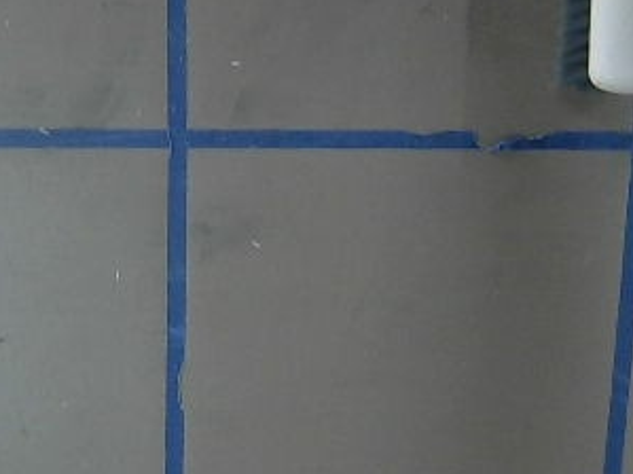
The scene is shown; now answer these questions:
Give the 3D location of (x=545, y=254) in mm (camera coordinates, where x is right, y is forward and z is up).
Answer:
(118, 531, -9)

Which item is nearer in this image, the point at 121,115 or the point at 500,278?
the point at 121,115

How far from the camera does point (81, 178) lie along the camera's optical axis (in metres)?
0.49

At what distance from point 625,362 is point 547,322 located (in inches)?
1.91

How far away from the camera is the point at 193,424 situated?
1.745ft

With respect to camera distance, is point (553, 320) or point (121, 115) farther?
point (553, 320)

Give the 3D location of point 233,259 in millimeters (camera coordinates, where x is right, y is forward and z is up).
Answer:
(-43, 512, -12)

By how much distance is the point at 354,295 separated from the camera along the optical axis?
52.5 cm

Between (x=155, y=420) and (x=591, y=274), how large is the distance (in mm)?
242

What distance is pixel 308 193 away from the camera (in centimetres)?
50.9

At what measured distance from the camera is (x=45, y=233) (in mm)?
497

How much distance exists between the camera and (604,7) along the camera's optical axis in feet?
1.48

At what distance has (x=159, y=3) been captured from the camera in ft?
1.56

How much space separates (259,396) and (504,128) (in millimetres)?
190

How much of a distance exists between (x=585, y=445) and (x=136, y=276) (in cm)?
25.9

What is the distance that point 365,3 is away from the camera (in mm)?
489

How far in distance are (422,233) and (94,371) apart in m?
0.19

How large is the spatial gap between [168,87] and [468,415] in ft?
0.78

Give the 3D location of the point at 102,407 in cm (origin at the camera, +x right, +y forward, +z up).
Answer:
(-11.4, 52.4, -9.1)

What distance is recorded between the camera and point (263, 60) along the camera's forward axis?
490 mm
